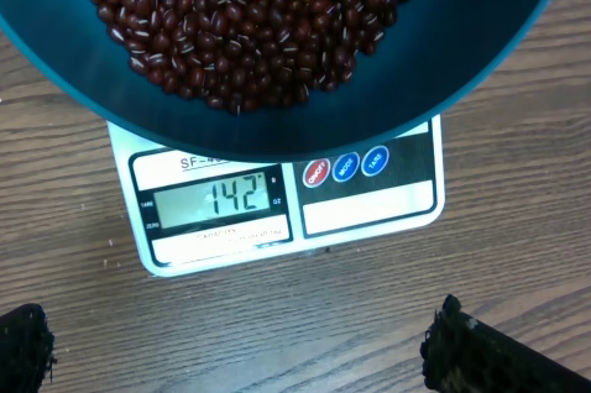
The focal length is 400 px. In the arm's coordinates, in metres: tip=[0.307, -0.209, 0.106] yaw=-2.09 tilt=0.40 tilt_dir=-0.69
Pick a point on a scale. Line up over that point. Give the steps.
Scale: at (223, 214)
Where the gripper would land: (230, 243)
Offset right in the picture ≈ -0.003 m
Offset up in the picture ≈ 0.014 m
Picture right, in the arm's axes = (cos(yaw), sin(yaw)) = (cos(-2.09), sin(-2.09)) = (-0.496, -0.868)
Picture up, in the arm's axes = (-sin(yaw), cos(yaw)) = (0.868, -0.496)
Move = offset right * picture right + offset up * picture up = -0.003 * (-0.496, -0.868) + 0.014 * (0.868, -0.496) = (0.014, -0.004) m
Goal = tip + move = (0.307, -0.209) + (0.014, -0.004) = (0.321, -0.213) m
Length of the move = sqrt(0.014^2 + (-0.004)^2) = 0.015 m
Lined up to begin with (within 0.02 m)? 0.015 < 0.02, so yes
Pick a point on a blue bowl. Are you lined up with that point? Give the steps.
Blue bowl: at (472, 10)
Where the gripper would land: (230, 243)
Offset right in the picture ≈ 0.073 m
Offset up in the picture ≈ 0.088 m
Picture right, in the arm's axes = (cos(yaw), sin(yaw)) = (cos(-2.09), sin(-2.09)) = (-0.496, -0.868)
Picture up, in the arm's axes = (-sin(yaw), cos(yaw)) = (0.868, -0.496)
Move = offset right * picture right + offset up * picture up = 0.073 * (-0.496, -0.868) + 0.088 * (0.868, -0.496) = (0.040, -0.107) m
Goal = tip + move = (0.307, -0.209) + (0.040, -0.107) = (0.347, -0.316) m
Length of the move = sqrt(0.040^2 + (-0.107)^2) = 0.114 m
Lined up (within 0.02 m)? 0.114 >= 0.02, so no
